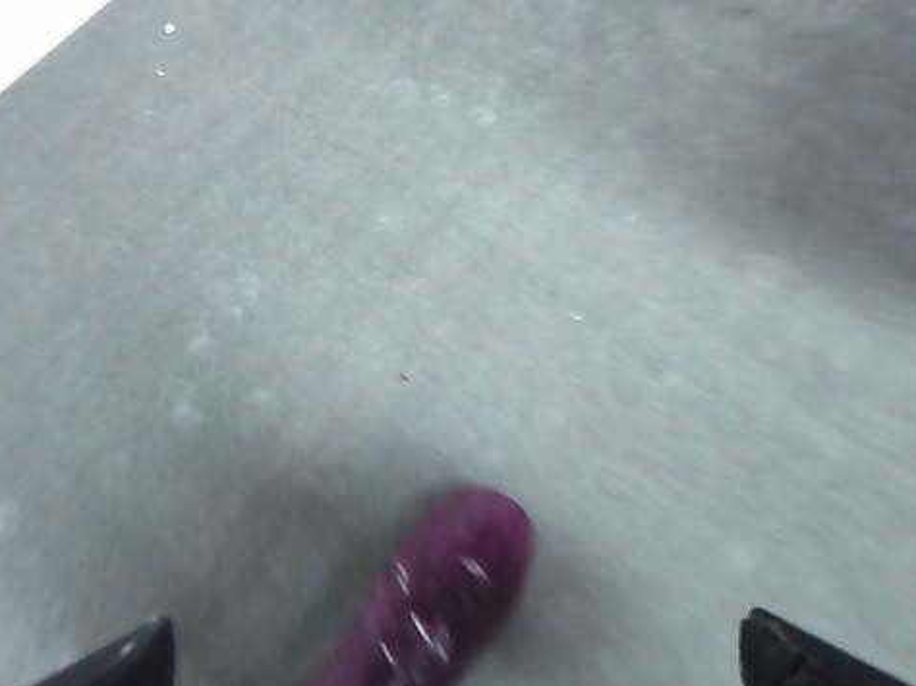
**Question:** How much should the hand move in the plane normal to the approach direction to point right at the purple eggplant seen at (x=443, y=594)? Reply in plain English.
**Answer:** It's 5 mm to the left and 62 mm down.

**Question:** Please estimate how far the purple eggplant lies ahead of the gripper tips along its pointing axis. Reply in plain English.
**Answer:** 127 mm forward.

